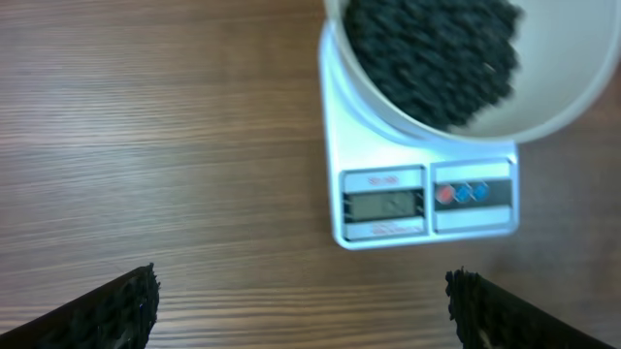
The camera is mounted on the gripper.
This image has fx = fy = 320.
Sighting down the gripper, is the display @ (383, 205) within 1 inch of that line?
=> Nope.
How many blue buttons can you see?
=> Two blue buttons.
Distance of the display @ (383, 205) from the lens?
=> 9.7 inches.
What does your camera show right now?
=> A white bowl of small black pieces sits on a digital scale on a brown wooden surface, with the dark tips of my gripper at the bottom of the view.
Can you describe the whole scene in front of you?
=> I'm looking down at a brown wood-grain surface with a white digital scale on it, and the scale has a small grey screen and a few coloured buttons. A white bowl holding a heap of small black pieces rests on the scale and is partly cut off by the top of the view. The dark tips of my gripper show in the two lower corners, and the left side of the surface is empty.
